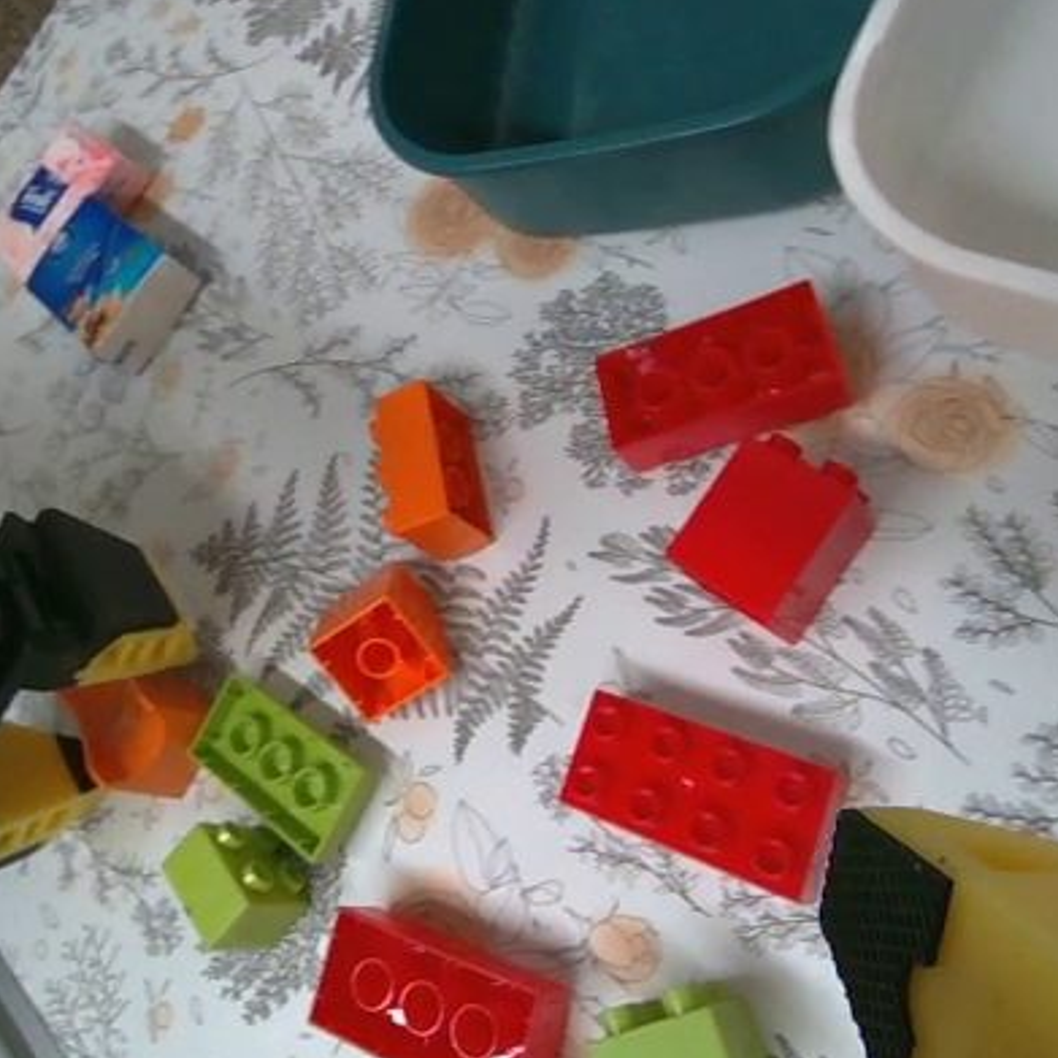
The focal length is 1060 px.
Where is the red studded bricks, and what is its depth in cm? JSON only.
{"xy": [702, 794], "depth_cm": 25.7}
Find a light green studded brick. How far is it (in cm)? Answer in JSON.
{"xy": [288, 761], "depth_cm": 33.7}
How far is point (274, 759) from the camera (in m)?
0.341
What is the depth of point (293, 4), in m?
0.490
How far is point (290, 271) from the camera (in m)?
0.428
